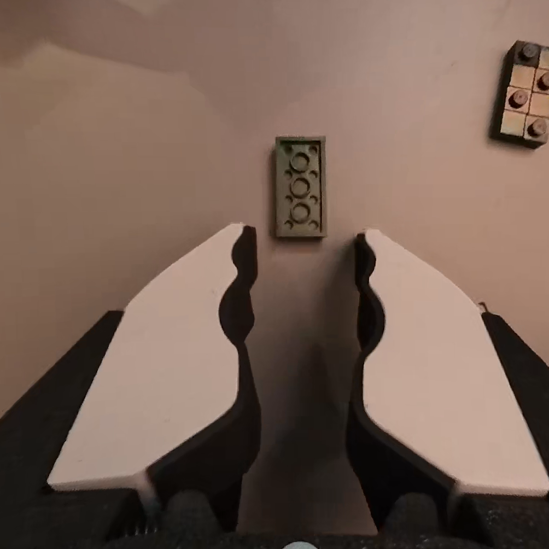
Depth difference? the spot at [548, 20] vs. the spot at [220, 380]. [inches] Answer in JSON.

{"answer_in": 2.6}

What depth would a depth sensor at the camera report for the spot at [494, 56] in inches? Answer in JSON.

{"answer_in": 5.7}

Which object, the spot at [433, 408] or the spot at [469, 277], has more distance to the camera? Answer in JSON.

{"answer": "spot at [469, 277]"}

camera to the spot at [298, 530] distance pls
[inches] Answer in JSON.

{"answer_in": 5.7}

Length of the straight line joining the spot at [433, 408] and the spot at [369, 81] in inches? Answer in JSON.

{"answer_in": 4.6}

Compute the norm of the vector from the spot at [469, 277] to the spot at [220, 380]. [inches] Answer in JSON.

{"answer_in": 4.0}

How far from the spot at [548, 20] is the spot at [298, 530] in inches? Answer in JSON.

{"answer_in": 7.5}

